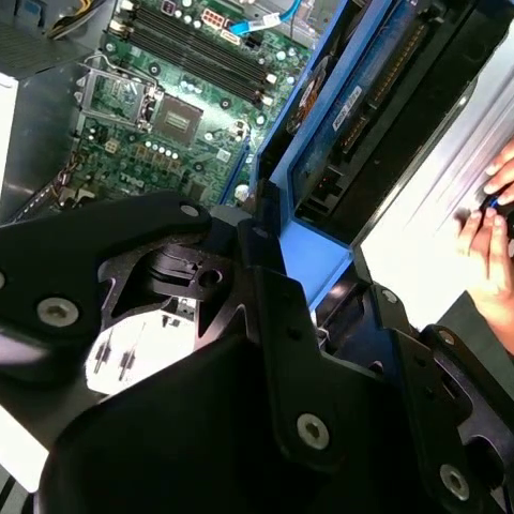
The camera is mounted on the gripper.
Q: need width of the processor chip @ column 177, row 120
[m]
A: 0.040 m
Q: What depth would a depth sensor at the camera report for the processor chip @ column 177, row 120 in m?
A: 0.435 m
